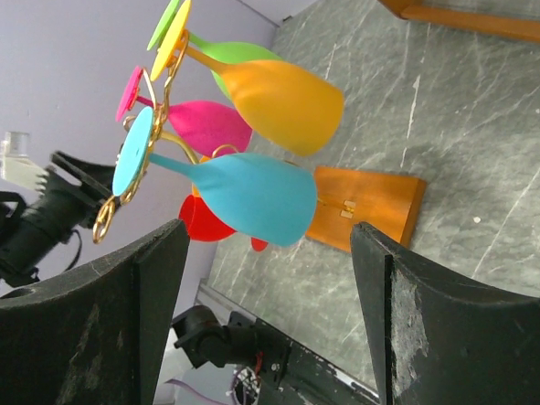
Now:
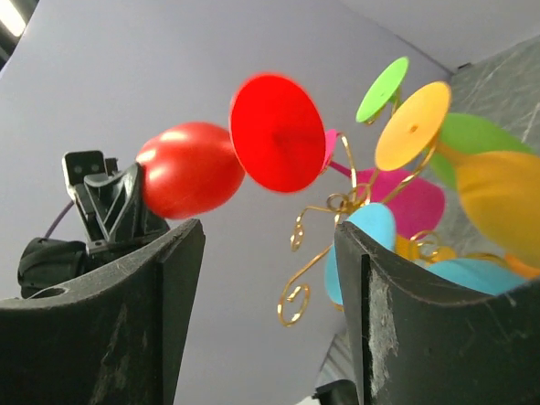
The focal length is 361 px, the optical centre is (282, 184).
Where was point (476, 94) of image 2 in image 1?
[294, 42]
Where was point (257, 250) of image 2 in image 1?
hidden
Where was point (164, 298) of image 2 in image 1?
on the gripper
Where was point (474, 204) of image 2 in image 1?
[241, 103]
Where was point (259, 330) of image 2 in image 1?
hidden
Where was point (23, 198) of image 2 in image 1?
out of view
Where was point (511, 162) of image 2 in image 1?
[263, 66]
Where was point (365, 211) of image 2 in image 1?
[140, 116]
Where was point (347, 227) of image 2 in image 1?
on the gripper
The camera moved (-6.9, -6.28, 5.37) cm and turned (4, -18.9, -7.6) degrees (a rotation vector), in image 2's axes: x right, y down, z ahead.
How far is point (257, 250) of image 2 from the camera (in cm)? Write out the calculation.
In image 1: hidden, so can't triangulate
Depth by eye ≈ 79.4 cm
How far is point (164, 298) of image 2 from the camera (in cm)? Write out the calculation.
In image 1: it moves with the camera, so can't triangulate
Depth by eye ≈ 9.9 cm
